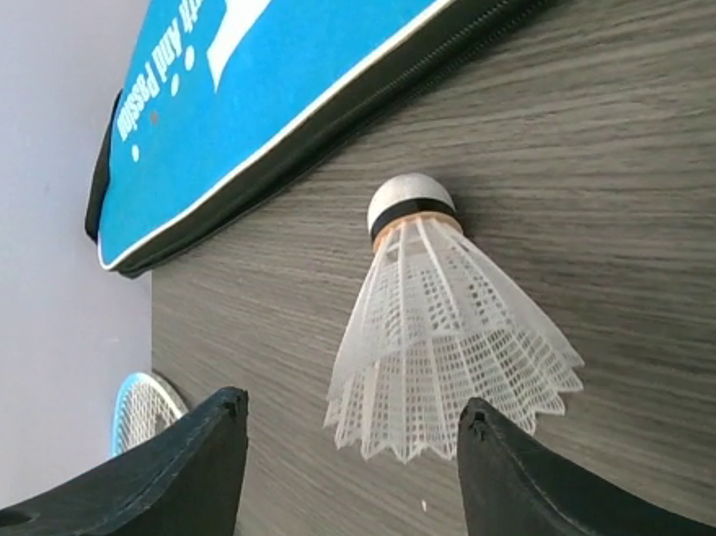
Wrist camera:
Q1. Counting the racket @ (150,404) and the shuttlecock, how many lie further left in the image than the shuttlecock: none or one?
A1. one

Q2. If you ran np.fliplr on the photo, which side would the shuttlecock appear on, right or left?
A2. left

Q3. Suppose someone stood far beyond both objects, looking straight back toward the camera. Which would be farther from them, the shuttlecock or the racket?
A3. the shuttlecock

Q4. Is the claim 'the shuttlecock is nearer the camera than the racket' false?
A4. no

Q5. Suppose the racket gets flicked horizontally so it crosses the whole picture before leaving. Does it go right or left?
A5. right

